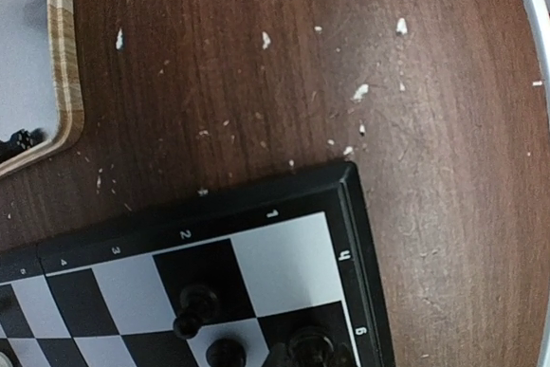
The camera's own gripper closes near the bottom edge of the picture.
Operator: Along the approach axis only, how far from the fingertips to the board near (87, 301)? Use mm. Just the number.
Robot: 17
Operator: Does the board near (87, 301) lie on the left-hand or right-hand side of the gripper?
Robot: left
